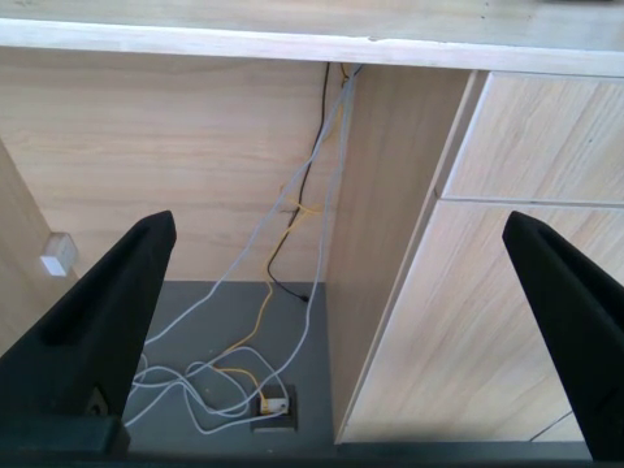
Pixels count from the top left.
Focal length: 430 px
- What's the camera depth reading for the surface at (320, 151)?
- Approximately 97.0 cm.
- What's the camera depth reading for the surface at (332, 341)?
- Approximately 111.9 cm.
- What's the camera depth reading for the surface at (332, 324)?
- Approximately 112.7 cm.
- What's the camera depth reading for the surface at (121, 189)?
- Approximately 105.2 cm.
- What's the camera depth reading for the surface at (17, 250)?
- Approximately 100.3 cm.
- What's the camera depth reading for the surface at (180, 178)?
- Approximately 103.5 cm.
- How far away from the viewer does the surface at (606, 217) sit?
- Approximately 44.1 cm.
